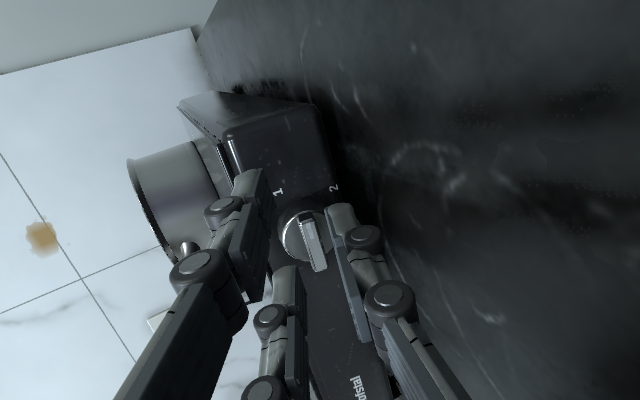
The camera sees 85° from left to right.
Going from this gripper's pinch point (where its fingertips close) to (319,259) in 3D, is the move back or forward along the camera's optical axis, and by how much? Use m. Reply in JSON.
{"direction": "forward", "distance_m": 0.031}

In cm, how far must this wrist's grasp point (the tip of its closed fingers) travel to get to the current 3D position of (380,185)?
5.2

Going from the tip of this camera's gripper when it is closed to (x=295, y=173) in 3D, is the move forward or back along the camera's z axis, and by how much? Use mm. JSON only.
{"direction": "forward", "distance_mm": 38}

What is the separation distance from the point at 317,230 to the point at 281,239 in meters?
0.023

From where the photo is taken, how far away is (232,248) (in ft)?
0.316

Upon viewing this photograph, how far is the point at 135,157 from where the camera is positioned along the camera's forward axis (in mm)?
520

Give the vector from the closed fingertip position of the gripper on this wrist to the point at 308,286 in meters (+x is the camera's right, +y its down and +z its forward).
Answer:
(-0.003, 0.032, 0.068)

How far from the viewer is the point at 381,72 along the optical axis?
0.451ft

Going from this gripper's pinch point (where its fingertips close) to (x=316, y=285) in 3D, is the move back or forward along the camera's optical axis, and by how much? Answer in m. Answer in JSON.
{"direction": "forward", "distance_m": 0.069}

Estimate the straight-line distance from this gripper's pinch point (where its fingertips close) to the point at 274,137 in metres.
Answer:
0.065

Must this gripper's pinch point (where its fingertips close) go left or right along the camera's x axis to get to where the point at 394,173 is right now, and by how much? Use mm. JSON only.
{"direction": "right", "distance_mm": 38}

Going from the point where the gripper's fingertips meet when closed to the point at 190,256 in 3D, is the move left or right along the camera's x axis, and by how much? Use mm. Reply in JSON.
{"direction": "left", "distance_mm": 31}

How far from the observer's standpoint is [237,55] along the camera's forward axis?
0.328m

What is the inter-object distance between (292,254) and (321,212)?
29 millimetres

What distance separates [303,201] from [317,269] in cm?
3.8

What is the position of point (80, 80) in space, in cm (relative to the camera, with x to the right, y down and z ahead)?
(-32.4, -16.2, 47.2)

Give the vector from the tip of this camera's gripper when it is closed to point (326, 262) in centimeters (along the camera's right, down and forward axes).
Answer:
(0.8, 1.0, 3.3)

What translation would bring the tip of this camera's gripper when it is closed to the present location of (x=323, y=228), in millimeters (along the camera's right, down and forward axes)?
(6, -8, 37)

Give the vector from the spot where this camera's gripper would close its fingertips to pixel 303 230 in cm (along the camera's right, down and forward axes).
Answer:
(-0.4, -0.8, 2.3)

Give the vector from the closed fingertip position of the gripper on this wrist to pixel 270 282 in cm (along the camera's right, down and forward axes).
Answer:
(-2.7, 2.8, 6.5)
